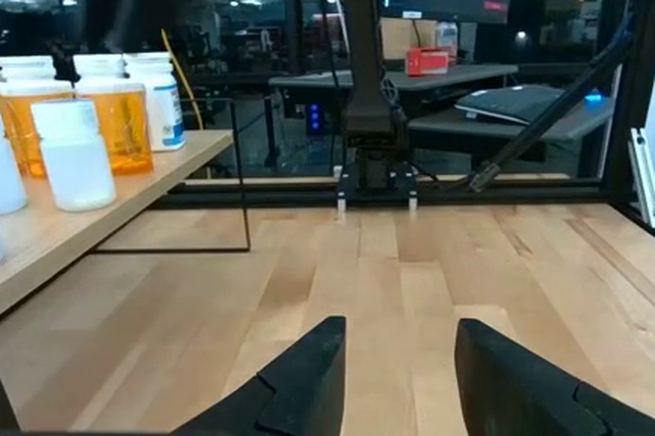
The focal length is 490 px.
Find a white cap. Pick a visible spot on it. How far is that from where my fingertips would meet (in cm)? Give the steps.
Where the fingertips would meet: at (404, 343), depth: about 11.0 cm
White cap: at (64, 116), depth: about 27.4 cm
Ahead = object depth - fingertip depth = 27.4 - 11.0 = 16.4 cm
Right of the fingertips: about -17.7 cm
Down from the fingertips: about -9.9 cm
Straight-line distance = sqrt(ahead^2 + right^2 + down^2) = sqrt(16.4^2 + (-17.7)^2 + (-9.9)^2) = 26.1 cm
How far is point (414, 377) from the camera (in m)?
0.369
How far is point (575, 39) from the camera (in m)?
3.340
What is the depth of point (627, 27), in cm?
63.3
